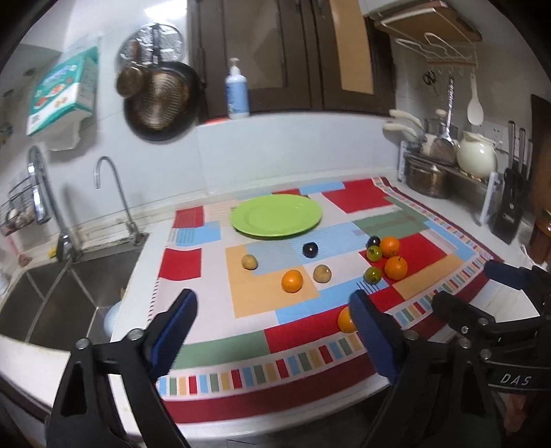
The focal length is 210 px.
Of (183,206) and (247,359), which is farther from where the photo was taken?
(183,206)

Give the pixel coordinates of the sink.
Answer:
(52, 296)

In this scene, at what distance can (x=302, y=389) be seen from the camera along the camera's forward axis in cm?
17.9

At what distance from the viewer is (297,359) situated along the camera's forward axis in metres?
0.213

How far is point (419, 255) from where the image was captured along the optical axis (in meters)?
0.341

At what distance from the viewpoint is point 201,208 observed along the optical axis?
578 millimetres

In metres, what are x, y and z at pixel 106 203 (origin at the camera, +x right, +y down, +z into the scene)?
(-0.524, -0.095, 0.508)

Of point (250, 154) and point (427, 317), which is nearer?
point (427, 317)

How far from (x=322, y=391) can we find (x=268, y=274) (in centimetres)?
20.7

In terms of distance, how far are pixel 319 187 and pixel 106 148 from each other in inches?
26.29

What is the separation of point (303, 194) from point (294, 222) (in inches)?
6.91

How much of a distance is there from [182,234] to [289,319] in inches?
13.42

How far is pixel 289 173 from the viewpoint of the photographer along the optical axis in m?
0.629

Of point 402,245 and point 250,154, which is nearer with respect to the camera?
point 402,245

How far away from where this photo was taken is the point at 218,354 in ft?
0.733

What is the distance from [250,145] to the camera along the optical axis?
0.557m

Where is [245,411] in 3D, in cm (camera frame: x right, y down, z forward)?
(-2.8, 18.3, 15.9)

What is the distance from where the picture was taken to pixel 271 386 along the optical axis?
0.608 ft
